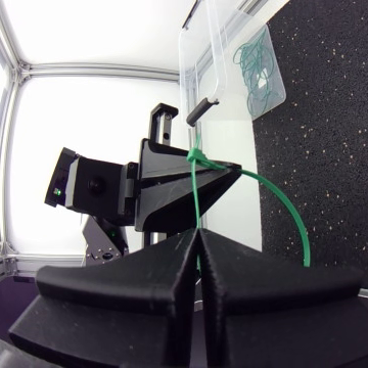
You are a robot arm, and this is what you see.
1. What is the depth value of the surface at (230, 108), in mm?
Roughly 434 millimeters
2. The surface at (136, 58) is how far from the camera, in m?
Roughly 0.79 meters
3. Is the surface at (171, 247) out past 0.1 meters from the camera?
No
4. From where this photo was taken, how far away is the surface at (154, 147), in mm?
Roughly 178 millimeters
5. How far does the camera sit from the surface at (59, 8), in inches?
Roughly 18 inches
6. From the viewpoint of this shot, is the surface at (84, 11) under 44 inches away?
Yes
